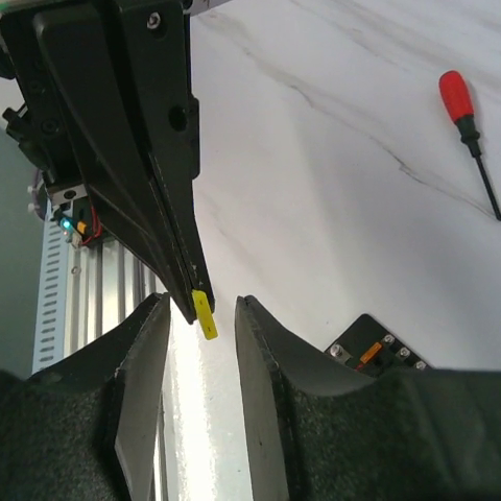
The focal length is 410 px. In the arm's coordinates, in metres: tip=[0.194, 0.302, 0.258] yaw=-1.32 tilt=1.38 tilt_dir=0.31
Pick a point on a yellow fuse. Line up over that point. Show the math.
Yellow fuse: pixel (203, 310)
Going straight down, the gripper lands at: (214, 323)
Offset right in the image ≈ -0.004 m
Offset up in the image ≈ 0.005 m
Image right, in the arm's axes = (cos(yaw), sin(yaw)) = (cos(-1.32), sin(-1.32)) = (0.248, -0.969)
Image up, in the arm's axes = (-sin(yaw), cos(yaw)) = (0.969, 0.248)
Move = offset right · image right + offset up · image up = -0.004 · (0.248, -0.969) + 0.005 · (0.969, 0.248) = (0.004, 0.005) m
New position = tip + move = (0.194, 0.302) + (0.004, 0.005) = (0.198, 0.307) m
Distance to move = √(0.004² + 0.005²) = 0.006 m
Already lined up (within 0.02 m)? 0.006 < 0.02, so yes
